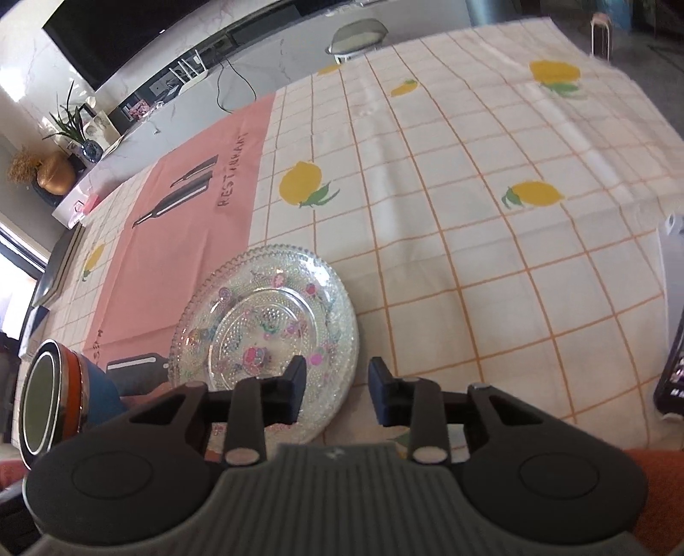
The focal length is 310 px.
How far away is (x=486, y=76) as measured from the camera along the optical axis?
28.7 centimetres

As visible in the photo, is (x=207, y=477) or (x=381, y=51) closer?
(x=207, y=477)

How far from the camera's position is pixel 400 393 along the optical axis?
0.309 feet

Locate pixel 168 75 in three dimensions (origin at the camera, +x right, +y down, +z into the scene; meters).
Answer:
(-1.004, -1.258, 1.396)

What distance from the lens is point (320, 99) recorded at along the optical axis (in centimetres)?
38.3

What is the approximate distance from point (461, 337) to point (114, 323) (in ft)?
1.214

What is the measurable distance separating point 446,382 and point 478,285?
0.063 meters

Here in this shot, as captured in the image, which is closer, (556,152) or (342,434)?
(342,434)

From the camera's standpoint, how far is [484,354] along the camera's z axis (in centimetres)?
16.5

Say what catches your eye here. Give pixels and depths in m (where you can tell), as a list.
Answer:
- bowls (56, 394)
- plates (265, 329): 0.197 m

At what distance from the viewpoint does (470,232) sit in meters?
0.204

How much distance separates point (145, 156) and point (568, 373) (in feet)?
7.007

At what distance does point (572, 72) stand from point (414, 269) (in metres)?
0.351

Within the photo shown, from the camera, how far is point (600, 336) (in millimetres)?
139

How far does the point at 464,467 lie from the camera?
0.051 meters

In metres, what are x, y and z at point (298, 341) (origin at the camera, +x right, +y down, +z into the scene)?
(-0.023, 0.031, 0.185)

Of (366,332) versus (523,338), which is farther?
(366,332)

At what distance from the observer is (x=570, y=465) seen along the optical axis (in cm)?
4.4
